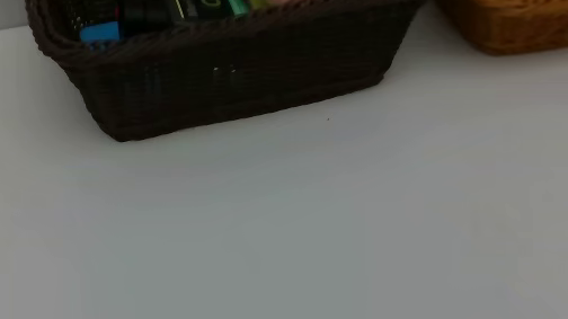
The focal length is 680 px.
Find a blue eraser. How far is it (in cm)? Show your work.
Location: (106, 30)
Opposite edges: (80, 33), (119, 30)
Apparent size = √((119 - 80)² + (33 - 30)²) = 39 px
Physical size ≈ 3.1 cm
Depth = focal length × physical size / apparent size = 680 × 3.1 / 39 = 54.1 cm
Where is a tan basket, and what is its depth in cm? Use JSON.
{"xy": [506, 19], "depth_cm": 53.8}
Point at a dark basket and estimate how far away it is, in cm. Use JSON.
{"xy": [264, 61], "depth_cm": 47.9}
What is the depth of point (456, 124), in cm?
52.6
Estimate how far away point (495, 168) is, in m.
0.494
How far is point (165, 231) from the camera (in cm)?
46.3
